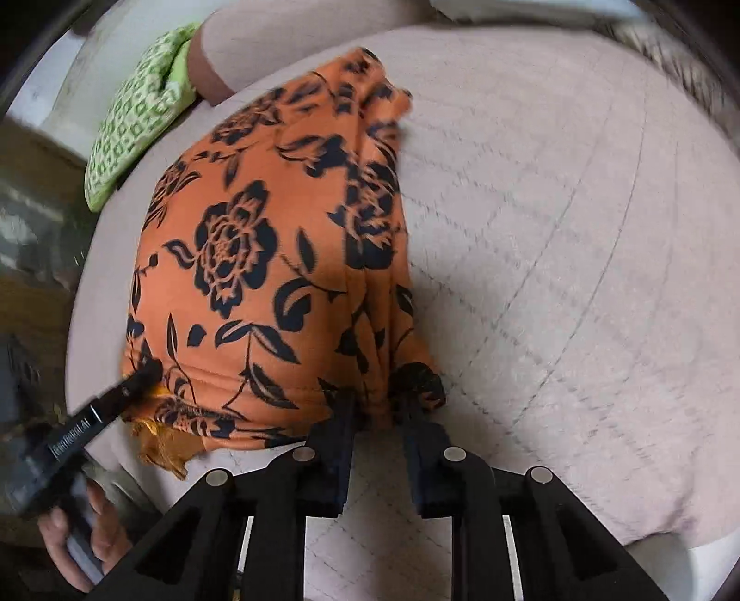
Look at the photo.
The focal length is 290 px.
Estimate the distance from the camera to the spot at column 187, row 404. Reply in plain English. Answer: 129 millimeters.
Quick sanity check: the spot at column 188, row 199 more than 90 millimeters out from the camera? Answer: yes
please estimate depth for the spot at column 154, row 357
Reply in plain English. Answer: About 140 millimeters.
Now determine: the spot at column 134, row 254 or the spot at column 190, row 321, which is farther from the camera? Reply in plain English. Answer: The spot at column 134, row 254, it's more distant.
